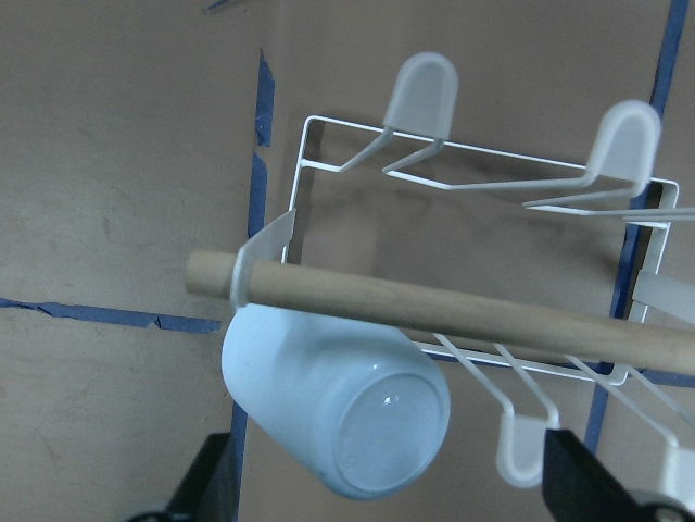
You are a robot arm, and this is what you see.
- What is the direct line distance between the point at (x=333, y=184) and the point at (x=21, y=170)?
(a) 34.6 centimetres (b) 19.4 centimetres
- (b) 19.4 centimetres
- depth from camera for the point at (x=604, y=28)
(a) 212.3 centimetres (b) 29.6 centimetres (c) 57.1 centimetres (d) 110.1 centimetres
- (b) 29.6 centimetres
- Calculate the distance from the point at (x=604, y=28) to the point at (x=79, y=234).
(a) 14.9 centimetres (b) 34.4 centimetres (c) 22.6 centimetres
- (b) 34.4 centimetres
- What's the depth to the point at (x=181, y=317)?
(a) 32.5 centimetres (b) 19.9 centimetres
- (a) 32.5 centimetres
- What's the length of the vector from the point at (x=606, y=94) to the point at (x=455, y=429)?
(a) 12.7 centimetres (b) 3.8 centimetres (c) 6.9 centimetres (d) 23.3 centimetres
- (d) 23.3 centimetres
